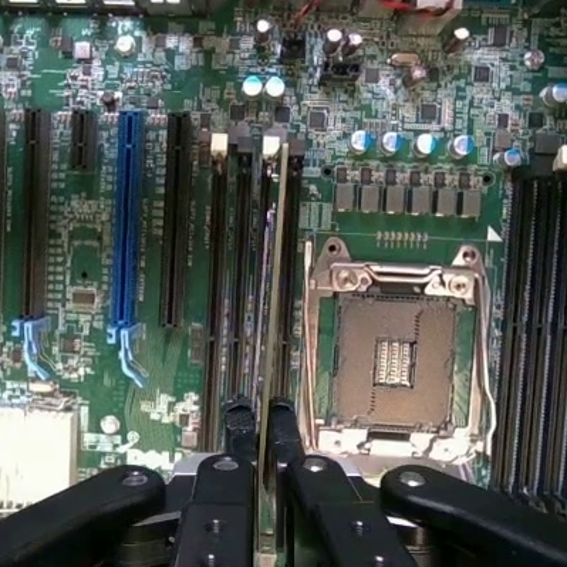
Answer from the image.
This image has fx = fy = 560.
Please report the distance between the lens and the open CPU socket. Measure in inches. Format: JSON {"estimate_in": 9.3}
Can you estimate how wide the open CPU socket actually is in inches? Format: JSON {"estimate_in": 3.0}
